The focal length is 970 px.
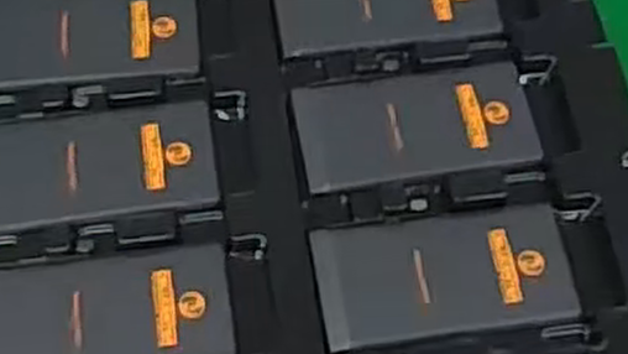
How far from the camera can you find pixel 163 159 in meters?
0.364

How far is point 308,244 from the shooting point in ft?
1.150

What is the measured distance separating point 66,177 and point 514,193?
0.548 feet

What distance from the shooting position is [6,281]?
341 millimetres

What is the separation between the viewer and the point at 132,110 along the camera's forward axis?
0.374 metres

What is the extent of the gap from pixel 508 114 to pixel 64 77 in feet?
0.569

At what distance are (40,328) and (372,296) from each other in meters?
0.116

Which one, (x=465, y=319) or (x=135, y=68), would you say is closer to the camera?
(x=465, y=319)

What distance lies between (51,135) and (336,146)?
0.356ft

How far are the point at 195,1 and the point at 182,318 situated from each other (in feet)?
0.437

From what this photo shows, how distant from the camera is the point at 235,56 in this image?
0.382 metres

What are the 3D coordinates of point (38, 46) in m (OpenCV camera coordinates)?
(-0.110, -0.052, 0.384)

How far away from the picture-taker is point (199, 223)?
35.5 centimetres

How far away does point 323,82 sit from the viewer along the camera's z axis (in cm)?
38.2

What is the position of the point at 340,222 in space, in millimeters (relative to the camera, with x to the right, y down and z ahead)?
(10, 16, 357)

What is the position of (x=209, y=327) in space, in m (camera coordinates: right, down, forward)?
(-0.036, 0.052, 0.339)

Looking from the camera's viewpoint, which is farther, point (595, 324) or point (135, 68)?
point (135, 68)

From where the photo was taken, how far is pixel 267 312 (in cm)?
34.0

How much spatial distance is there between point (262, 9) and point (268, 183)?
0.255 feet

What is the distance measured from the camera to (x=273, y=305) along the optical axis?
0.342m

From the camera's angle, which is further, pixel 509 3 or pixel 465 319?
pixel 509 3
